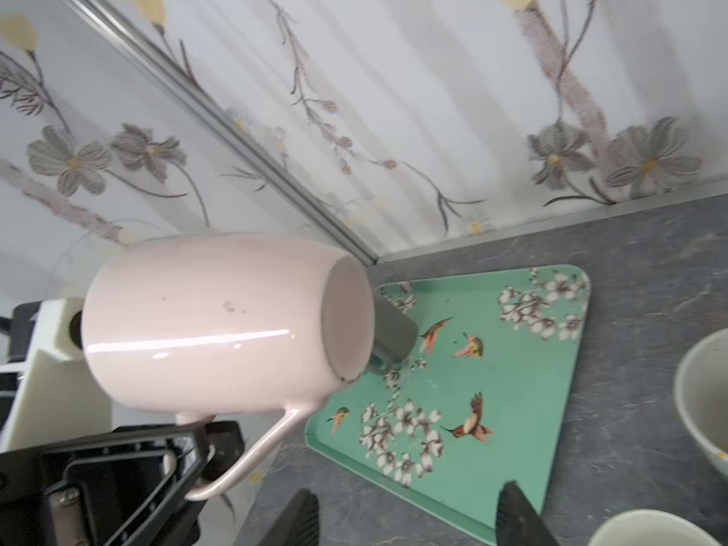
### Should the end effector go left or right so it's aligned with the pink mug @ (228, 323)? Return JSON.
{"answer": "left"}

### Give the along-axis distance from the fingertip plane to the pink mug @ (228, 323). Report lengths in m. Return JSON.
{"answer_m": 0.061}

